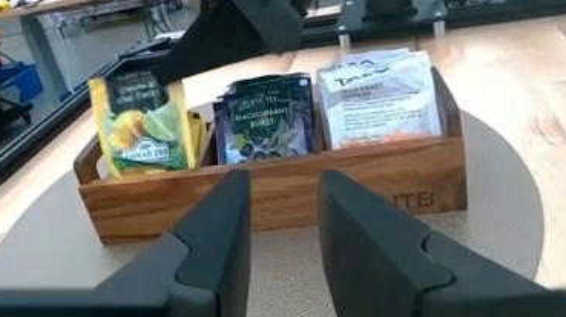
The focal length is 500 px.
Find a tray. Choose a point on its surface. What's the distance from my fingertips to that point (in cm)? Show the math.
Where the fingertips would meet: at (286, 195), depth ~ 11.0 cm
Tray: at (281, 193), depth ~ 30.4 cm
Ahead = object depth - fingertip depth = 30.4 - 11.0 = 19.4 cm
Right of the fingertips ~ 1.5 cm
Down from the fingertips ~ 3.3 cm
Distance = sqrt(ahead**2 + right**2 + down**2) = sqrt(19.4**2 + 1.5**2 + 3.3**2) = 19.7 cm
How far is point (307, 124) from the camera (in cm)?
33.1
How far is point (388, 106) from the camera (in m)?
0.302
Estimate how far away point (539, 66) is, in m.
0.434
